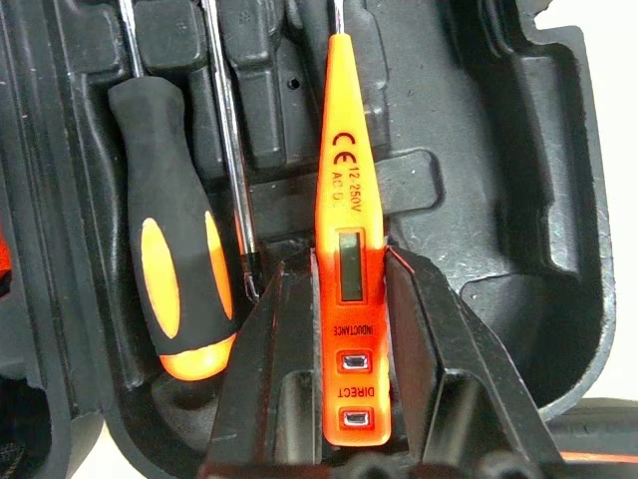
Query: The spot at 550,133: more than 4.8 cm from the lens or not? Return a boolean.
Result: true
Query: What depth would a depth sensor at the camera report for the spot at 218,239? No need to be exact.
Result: 11 cm
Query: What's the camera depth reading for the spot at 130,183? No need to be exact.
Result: 10 cm
